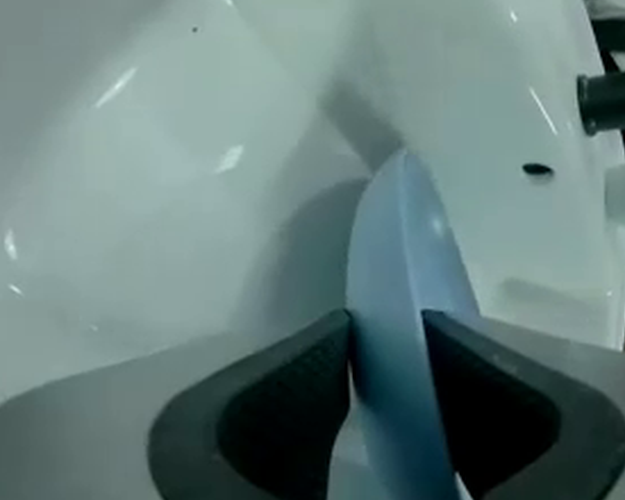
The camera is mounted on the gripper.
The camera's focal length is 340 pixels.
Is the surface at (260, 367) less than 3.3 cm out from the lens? no
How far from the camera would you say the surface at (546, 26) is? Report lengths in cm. 13.2 cm
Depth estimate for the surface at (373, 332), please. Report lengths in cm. 10.5 cm
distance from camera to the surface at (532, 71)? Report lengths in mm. 138 mm
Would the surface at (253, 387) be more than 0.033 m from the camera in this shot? yes
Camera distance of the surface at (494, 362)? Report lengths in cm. 7.1 cm
